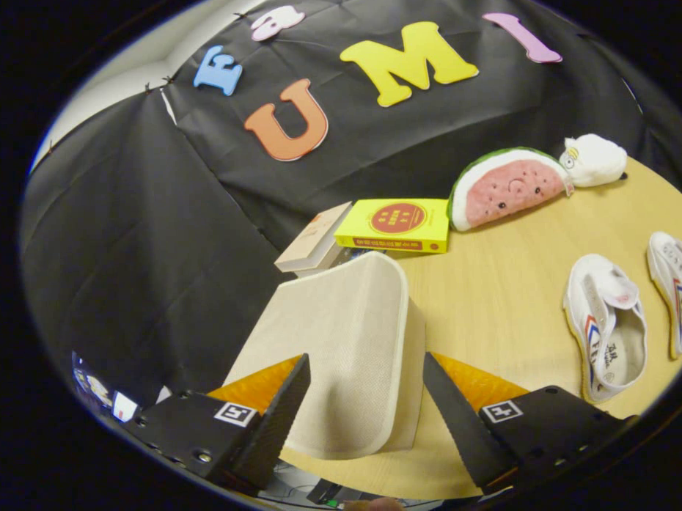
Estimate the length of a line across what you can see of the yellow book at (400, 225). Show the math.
Actual span: about 25.1 cm
Edges: (339, 225), (448, 225)
Apparent span = 448 - 339 = 109 px
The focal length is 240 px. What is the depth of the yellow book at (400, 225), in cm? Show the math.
Depth = focal length * actual span / apparent span = 240 * 25.1 / 109 = 55.3 cm
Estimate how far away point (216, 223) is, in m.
0.832
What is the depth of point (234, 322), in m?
0.837
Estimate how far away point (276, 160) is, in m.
0.759
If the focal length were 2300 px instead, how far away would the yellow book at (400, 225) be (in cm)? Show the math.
Depth = focal length * actual span / apparent span = 2300 * 25.1 / 109 = 529.6 cm
